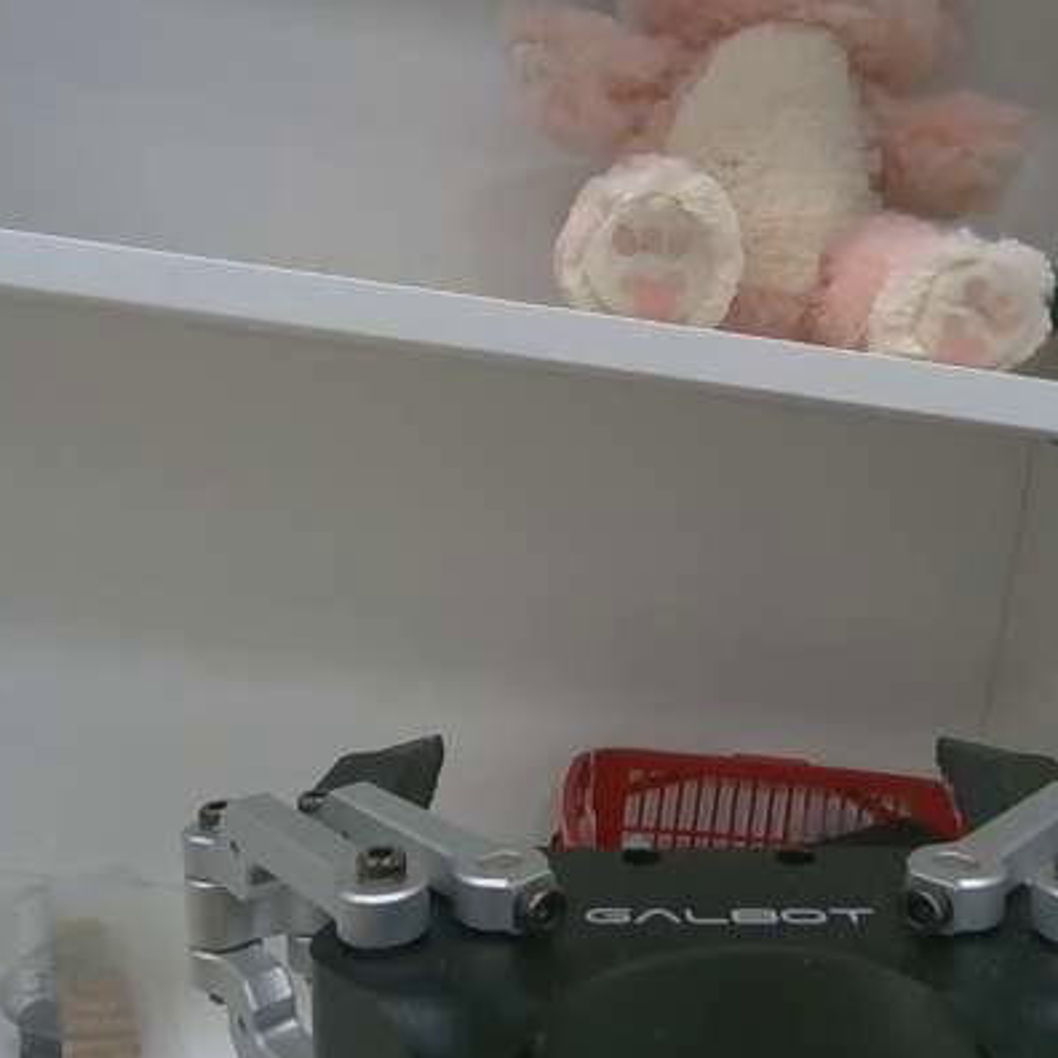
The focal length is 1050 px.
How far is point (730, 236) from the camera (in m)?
0.386
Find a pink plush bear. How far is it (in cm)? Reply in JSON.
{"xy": [757, 110], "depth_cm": 46.7}
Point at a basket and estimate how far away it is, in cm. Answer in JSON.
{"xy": [629, 797], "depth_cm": 61.3}
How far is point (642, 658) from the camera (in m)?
0.620
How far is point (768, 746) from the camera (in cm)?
63.4
